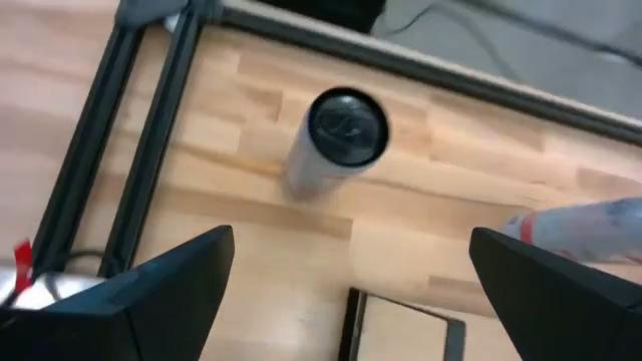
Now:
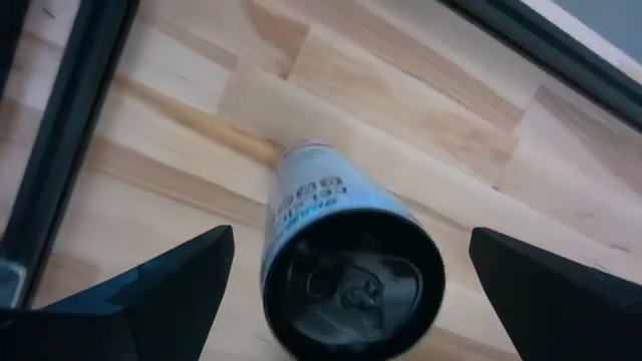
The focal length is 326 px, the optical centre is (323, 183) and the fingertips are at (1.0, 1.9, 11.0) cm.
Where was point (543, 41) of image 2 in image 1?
[418, 68]
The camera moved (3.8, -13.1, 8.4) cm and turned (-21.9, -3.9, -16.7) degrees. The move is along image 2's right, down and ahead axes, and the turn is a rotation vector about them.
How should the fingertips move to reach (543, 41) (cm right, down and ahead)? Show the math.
Same point in image 1: (418, 68)
Lens distortion: small
Corrected for the turn = (418, 68) rotated by (21.9, 3.9, 16.7) degrees = (526, -58)
Parallax in y = -58 - 41 = -99 px
Pixels from centre = -58 - 183 = -241 px
Depth = (focal length · move down - pixels from centre · move ahead) / parallax = (326 · (-13.1) - (-241) · 8.4) / (-99) = (-4270.6 - (-2024.4)) / (-99) = -2246.2 / (-99) = 22.7 cm
Right of the camera ≈ 15.5 cm
Down from the camera ≈ -10.0 cm
From the fingertips = (right, down, depth) - fingertips = (15.5, -10.0, 22.7) - (1.0, 1.9, 11.0) = (14.5, -11.9, 11.7) cm
Would the fingertips close on that exact spot? no
